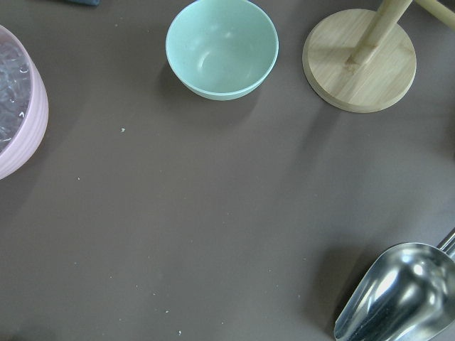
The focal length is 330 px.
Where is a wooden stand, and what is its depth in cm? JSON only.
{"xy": [359, 62], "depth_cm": 42.8}
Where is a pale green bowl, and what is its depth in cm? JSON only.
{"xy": [222, 42], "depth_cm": 43.7}
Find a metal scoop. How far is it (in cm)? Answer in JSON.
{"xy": [402, 301], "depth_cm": 35.7}
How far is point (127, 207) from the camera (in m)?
0.40
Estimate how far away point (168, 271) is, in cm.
38.6
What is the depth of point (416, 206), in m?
0.40
